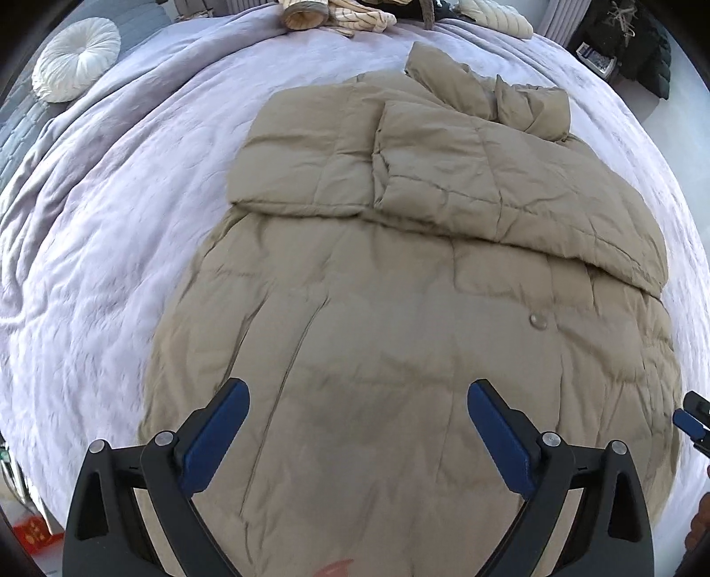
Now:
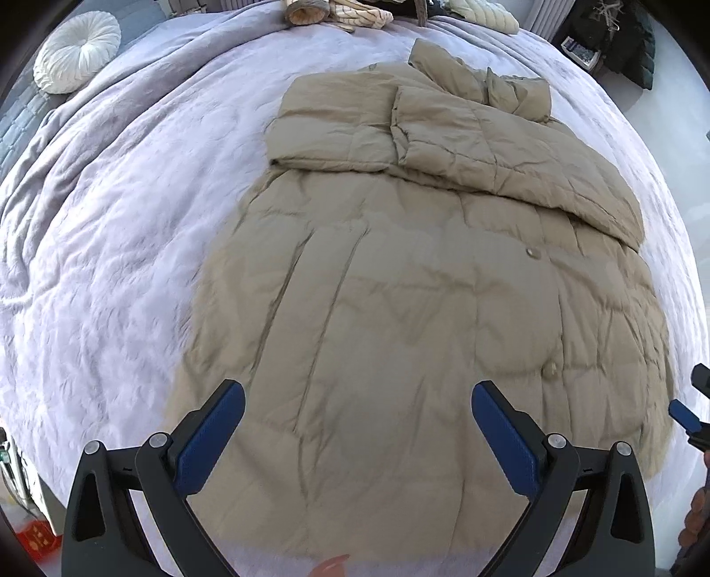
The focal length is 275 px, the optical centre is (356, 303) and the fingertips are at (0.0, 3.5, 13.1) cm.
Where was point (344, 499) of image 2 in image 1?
out of view
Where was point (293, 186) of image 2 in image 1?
[250, 237]
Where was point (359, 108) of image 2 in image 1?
[336, 131]
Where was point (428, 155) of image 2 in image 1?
[412, 196]
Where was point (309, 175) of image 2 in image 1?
[269, 222]
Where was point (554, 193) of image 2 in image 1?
[572, 239]
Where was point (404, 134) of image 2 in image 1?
[386, 166]
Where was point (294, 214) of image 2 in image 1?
[247, 275]
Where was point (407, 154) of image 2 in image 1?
[384, 195]
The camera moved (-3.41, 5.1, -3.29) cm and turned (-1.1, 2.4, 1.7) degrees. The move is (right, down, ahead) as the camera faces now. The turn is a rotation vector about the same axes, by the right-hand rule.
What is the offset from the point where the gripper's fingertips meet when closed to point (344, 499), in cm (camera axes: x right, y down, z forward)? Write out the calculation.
Same point in image 1: out of view, so can't triangulate
Estimated depth ≈ 13.6 cm
Right of the camera ≈ -0.7 cm
Down from the camera ≈ 12.0 cm
From the fingertips = (right, down, depth) - fingertips = (-0.7, 12.0, 13.6) - (0.0, 3.5, 13.1) = (-0.7, 8.5, 0.5) cm
Between the fingers? no
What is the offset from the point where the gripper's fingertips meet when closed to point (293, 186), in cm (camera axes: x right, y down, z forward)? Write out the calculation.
Same point in image 1: (250, 237)
Lens distortion: small
Corrected for the turn = (250, 237) rotated by (1.1, -2.4, -1.7) degrees = (234, 234)
Parallax in x = 234 - 293 = -59 px
Pixels from centre = 234 - 356 = -122 px
Depth = (focal length · move right - pixels from centre · move ahead) / parallax = (275 · (-3.41) - (-122) · (-3.29)) / (-59) = (-937.75 - 401.38) / (-59) = -1339.13 / (-59) = 22.7 cm
Right of the camera ≈ -5.7 cm
Down from the camera ≈ -10.5 cm
From the fingertips = (right, down, depth) - fingertips = (-5.7, -10.5, 22.7) - (0.0, 3.5, 13.1) = (-5.7, -14.0, 9.6) cm
Between the fingers? no
